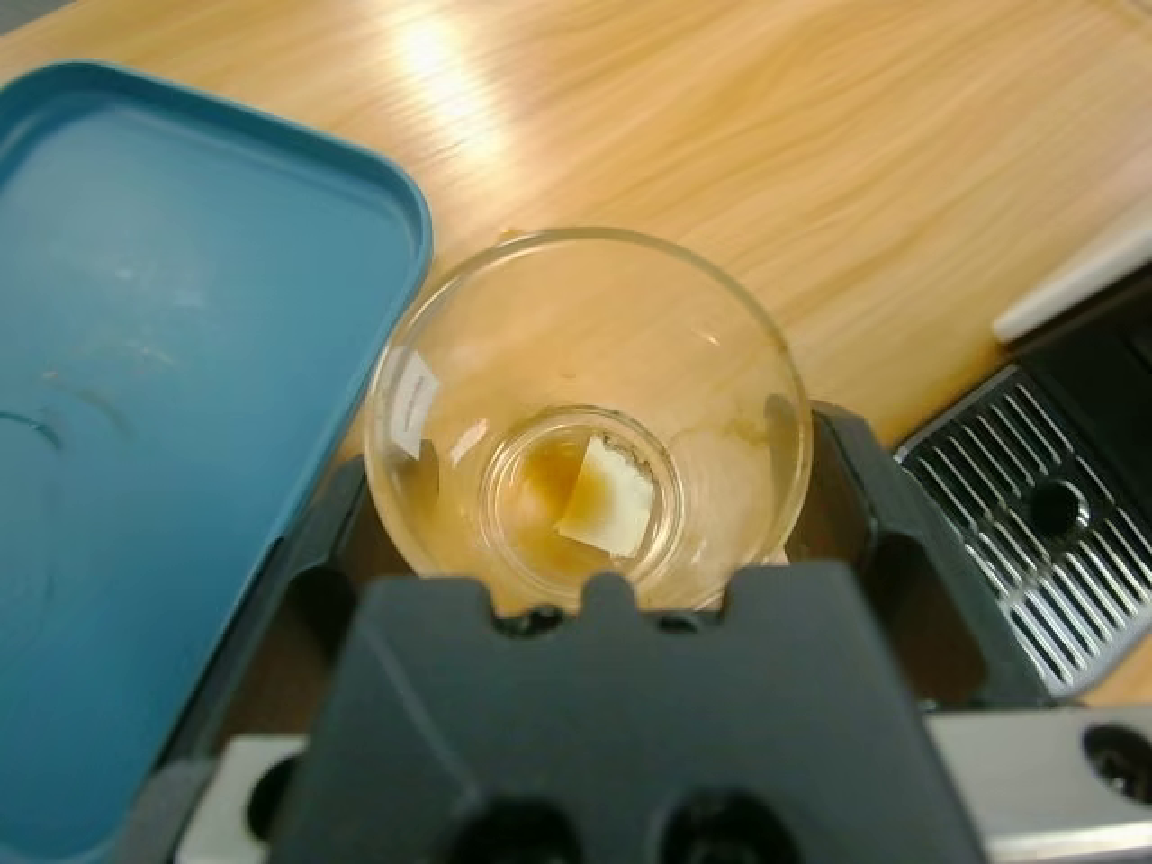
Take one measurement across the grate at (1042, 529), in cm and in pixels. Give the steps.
Real size ≈ 8.2 cm
Opposite edges: (960, 404), (1123, 650)
Size in pixels = sqrt((1123 - 960)^2 + (650 - 404)^2) = 295 px
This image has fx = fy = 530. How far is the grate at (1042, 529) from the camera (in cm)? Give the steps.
Depth = focal length * real size / size in pixels = 530 * 8.2 / 295 = 14.7 cm
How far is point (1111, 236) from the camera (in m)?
0.210
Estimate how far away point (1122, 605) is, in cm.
14.9
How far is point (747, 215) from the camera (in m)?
0.201
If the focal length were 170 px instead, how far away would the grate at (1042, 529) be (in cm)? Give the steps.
Depth = focal length * real size / size in pixels = 170 * 8.2 / 295 = 4.7 cm
